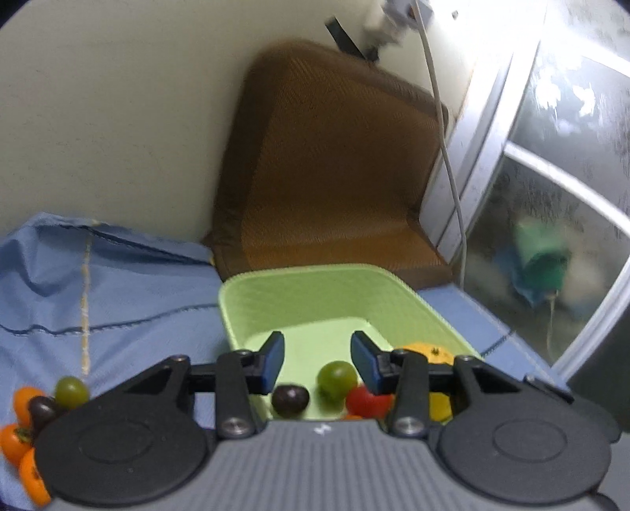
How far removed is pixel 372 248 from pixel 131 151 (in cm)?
33.9

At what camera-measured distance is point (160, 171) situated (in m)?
0.268

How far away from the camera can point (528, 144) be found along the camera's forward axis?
400 millimetres

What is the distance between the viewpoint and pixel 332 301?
0.902 feet

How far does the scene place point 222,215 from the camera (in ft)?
1.085

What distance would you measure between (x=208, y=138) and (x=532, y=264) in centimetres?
55.0

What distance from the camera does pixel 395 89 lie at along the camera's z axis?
0.329 meters

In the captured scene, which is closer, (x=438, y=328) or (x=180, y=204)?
(x=438, y=328)

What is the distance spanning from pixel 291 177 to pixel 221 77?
147 millimetres

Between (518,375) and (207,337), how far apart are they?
13.35 inches

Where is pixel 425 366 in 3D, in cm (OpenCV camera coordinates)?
(3.5, 3.3, 9.2)

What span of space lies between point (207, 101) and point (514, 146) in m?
0.509

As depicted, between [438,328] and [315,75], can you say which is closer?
[438,328]

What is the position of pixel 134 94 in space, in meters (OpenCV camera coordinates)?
(-0.182, -0.170, 0.202)

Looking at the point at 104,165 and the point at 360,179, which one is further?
the point at 360,179

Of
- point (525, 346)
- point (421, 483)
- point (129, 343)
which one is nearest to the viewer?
point (421, 483)

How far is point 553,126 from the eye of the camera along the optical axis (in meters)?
0.349

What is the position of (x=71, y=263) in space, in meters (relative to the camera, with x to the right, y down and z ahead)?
(-0.256, -0.006, 0.218)

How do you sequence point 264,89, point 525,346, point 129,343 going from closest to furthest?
point 129,343 < point 264,89 < point 525,346

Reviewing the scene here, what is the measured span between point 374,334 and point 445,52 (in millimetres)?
455

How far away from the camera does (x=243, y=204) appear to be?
1.089ft

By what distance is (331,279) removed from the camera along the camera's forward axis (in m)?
0.267

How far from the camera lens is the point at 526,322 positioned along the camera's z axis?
0.456 meters
